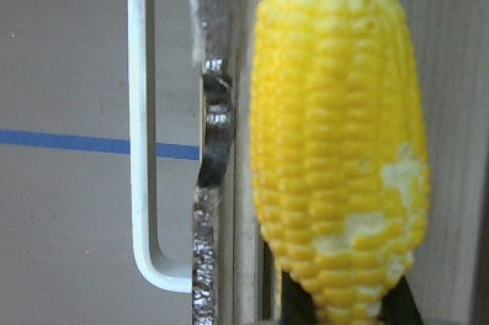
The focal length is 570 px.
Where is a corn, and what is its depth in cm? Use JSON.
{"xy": [338, 150], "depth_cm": 12.5}
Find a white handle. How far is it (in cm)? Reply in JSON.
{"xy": [171, 275], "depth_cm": 25.0}
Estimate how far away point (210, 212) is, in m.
0.202
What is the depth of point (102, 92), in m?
0.387
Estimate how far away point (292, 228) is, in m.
0.127
